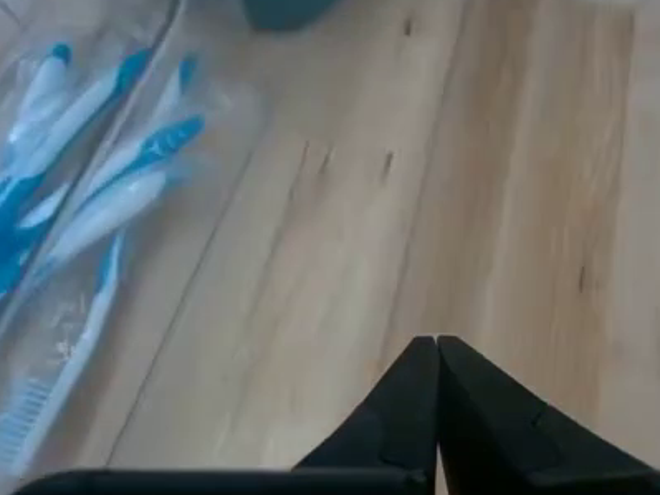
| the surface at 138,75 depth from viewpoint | 0.271 metres |
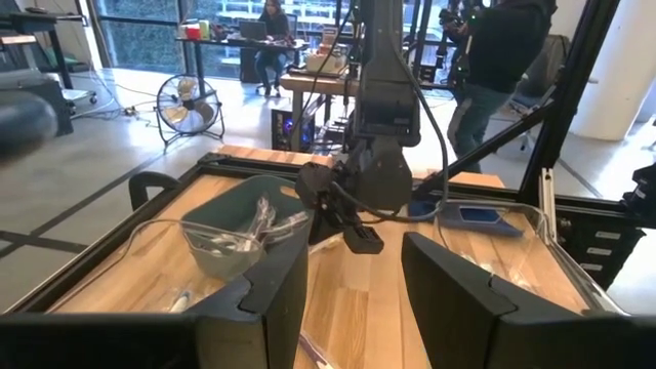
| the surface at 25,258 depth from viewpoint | 1.705 metres |
